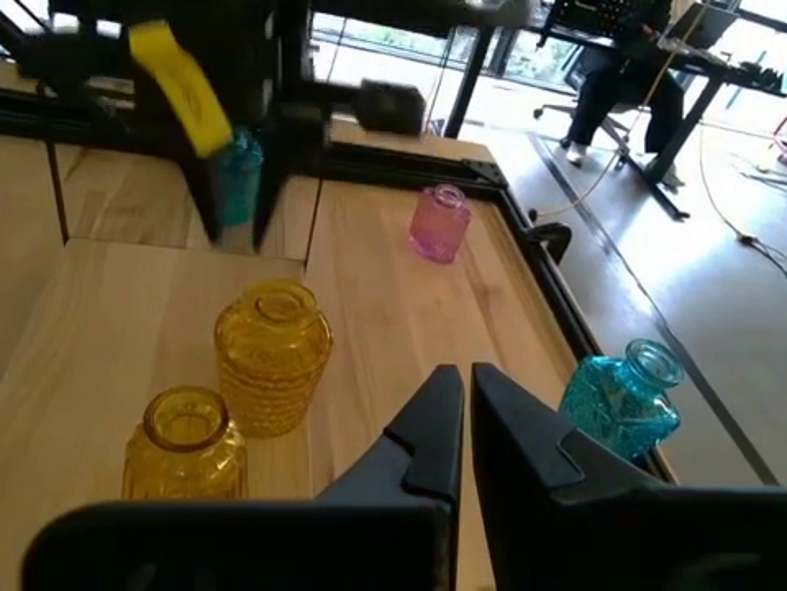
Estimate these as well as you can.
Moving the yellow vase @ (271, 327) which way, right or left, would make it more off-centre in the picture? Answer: left
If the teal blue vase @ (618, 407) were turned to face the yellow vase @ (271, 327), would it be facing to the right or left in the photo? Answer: left
